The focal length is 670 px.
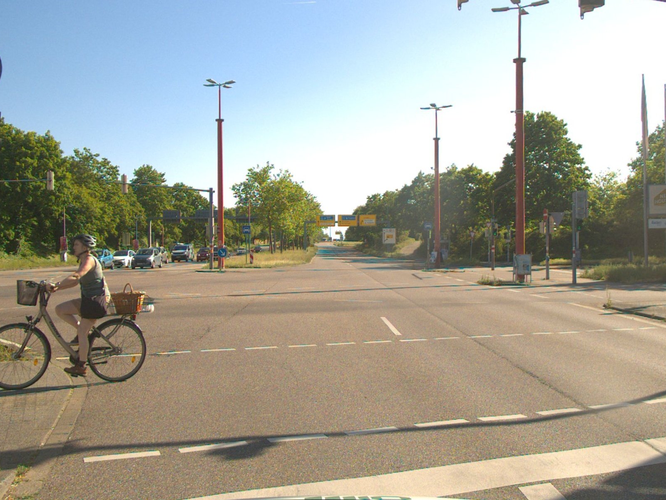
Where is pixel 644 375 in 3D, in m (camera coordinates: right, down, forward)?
(3.95, 1.52, 8.59)

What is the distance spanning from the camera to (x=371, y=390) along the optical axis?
7.55 metres

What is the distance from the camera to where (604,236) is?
68061 mm

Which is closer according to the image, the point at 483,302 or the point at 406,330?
the point at 406,330

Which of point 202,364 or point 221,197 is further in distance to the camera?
point 221,197

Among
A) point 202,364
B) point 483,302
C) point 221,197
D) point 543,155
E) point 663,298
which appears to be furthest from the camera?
point 543,155

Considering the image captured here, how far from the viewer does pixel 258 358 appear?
9.75 m

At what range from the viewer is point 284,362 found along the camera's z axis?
9.36 meters

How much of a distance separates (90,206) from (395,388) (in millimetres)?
74460

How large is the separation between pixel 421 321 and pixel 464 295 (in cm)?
809

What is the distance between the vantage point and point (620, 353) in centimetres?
1048

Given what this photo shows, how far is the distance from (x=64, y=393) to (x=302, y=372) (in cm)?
294

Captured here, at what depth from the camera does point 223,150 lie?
47813mm

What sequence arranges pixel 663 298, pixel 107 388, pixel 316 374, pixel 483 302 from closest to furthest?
pixel 107 388
pixel 316 374
pixel 483 302
pixel 663 298

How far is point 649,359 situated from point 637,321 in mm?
5272

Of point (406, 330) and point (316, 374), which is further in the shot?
point (406, 330)

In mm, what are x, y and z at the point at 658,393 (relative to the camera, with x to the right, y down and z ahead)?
(3569, 1498, 7444)

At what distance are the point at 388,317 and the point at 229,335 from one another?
461 cm

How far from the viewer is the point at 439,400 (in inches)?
278

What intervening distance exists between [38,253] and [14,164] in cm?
1123

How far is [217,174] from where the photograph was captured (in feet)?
156

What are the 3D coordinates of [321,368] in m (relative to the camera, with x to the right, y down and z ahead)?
(-0.15, 1.49, 8.89)

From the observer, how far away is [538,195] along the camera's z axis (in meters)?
69.4
